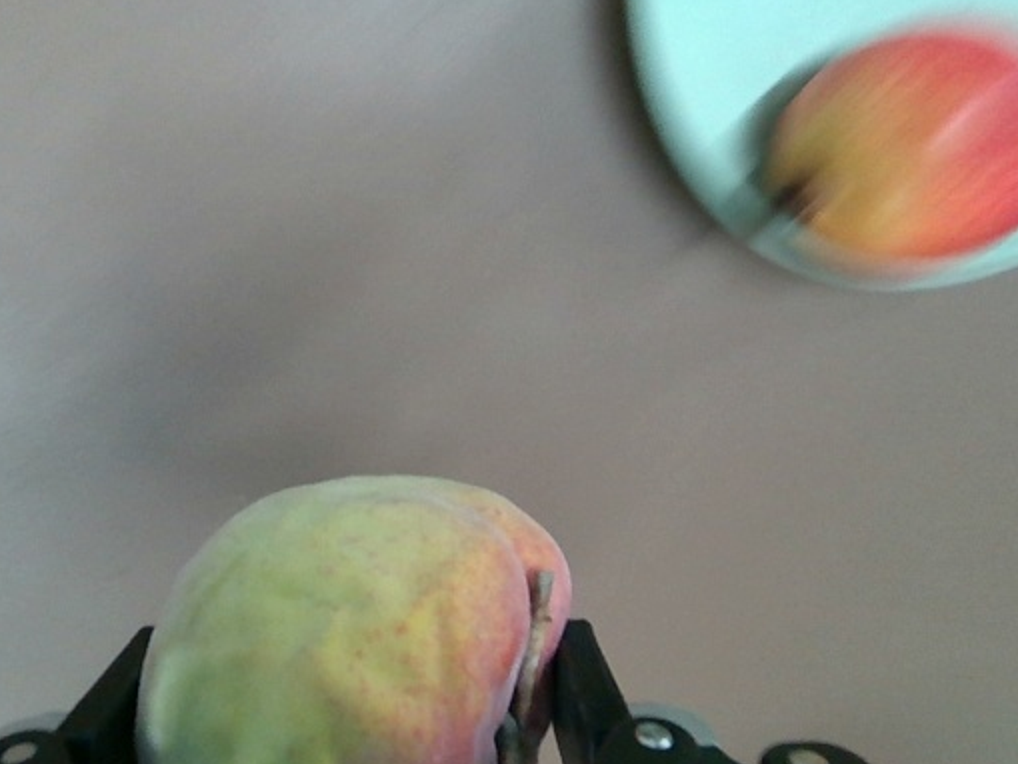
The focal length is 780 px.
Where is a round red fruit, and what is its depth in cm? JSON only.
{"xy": [911, 151], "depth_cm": 21.6}
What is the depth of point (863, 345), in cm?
30.9
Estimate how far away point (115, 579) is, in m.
0.32
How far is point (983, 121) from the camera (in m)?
0.21
